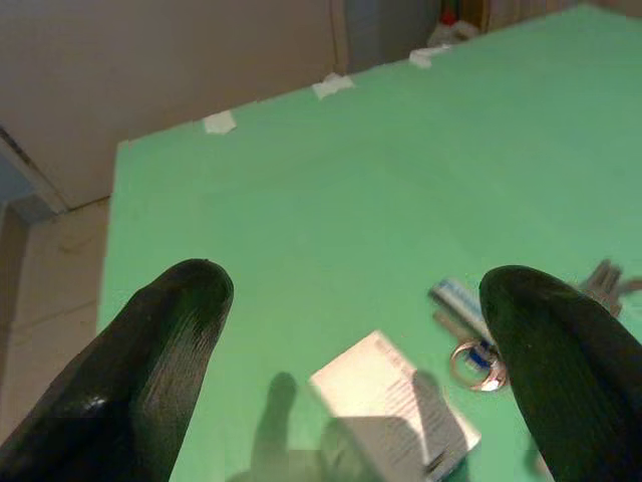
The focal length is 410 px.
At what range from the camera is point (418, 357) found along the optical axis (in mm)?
231

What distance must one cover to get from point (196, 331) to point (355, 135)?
13.28 inches

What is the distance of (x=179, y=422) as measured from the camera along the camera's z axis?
7.7 centimetres

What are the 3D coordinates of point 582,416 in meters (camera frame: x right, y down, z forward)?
(0.043, 0.029, 0.066)

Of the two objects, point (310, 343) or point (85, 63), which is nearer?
point (310, 343)

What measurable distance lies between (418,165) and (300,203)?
4.18 inches

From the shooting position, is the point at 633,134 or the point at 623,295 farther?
the point at 633,134

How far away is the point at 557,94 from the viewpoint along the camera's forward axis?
1.265 feet

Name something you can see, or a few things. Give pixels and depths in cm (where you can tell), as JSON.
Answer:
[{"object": "white tag", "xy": [391, 398], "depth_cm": 21.6}, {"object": "key ring", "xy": [471, 364]}]

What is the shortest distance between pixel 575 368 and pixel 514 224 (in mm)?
240

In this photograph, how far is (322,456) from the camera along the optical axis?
205 mm

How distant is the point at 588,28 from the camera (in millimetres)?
465

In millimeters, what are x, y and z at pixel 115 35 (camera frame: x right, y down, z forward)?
(-447, -449, 881)

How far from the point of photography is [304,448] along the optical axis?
20.9cm

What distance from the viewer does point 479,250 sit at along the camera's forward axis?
10.81 inches

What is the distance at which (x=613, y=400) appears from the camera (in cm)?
5.9

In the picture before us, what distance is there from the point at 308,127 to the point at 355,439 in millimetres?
303

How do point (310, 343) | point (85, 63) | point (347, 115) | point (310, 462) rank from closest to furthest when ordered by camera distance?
point (310, 462), point (310, 343), point (347, 115), point (85, 63)
